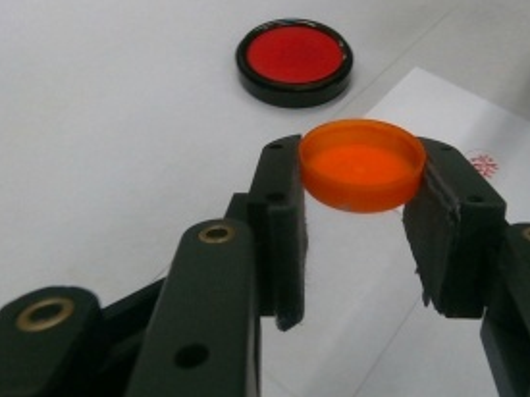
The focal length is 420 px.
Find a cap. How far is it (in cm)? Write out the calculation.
Pixel: (295, 54)
Edge pixels: (238, 63), (351, 63)
Apparent span = 351 - 238 = 113 px
True span ≈ 6.4 cm
Distance from the camera = focal length × true span / apparent span = 420 × 6.4 / 113 = 23.8 cm
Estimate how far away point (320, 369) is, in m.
0.15
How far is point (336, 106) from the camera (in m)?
0.24
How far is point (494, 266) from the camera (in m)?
0.08
